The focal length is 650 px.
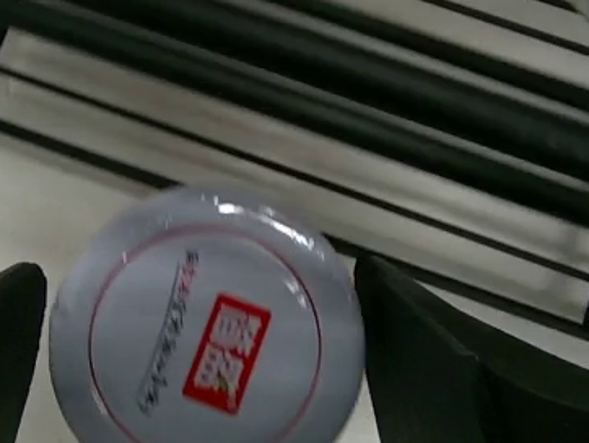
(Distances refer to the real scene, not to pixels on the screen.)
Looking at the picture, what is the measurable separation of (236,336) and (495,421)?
5.1 centimetres

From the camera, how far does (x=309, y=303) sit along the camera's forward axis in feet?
0.39

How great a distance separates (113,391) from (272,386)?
29 millimetres

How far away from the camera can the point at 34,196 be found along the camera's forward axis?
21.4 cm

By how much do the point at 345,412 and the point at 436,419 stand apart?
0.086 feet

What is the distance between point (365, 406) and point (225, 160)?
0.09m

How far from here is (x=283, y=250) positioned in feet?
0.39

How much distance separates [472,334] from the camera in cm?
10.1

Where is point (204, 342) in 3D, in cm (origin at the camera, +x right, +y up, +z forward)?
(-1.6, -2.2, 11.6)

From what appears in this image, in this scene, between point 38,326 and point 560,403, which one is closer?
point 560,403

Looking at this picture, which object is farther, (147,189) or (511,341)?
(147,189)

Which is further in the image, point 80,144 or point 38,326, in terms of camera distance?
point 80,144

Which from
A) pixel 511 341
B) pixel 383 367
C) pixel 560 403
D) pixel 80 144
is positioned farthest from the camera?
pixel 80 144

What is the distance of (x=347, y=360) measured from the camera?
0.12m

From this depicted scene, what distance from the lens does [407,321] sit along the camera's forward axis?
112mm

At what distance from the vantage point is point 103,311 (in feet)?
0.38

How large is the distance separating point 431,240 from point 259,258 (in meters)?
0.12

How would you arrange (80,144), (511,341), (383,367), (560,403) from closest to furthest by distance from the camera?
(560,403)
(511,341)
(383,367)
(80,144)

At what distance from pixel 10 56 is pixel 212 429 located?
0.16 meters

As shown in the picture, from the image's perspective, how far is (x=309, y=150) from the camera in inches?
8.79

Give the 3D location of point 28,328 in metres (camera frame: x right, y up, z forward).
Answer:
(-0.056, -0.023, 0.132)

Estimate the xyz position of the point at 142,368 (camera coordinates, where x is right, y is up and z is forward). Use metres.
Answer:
(-0.027, -0.027, 0.115)

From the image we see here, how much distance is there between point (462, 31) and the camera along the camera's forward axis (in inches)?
9.14
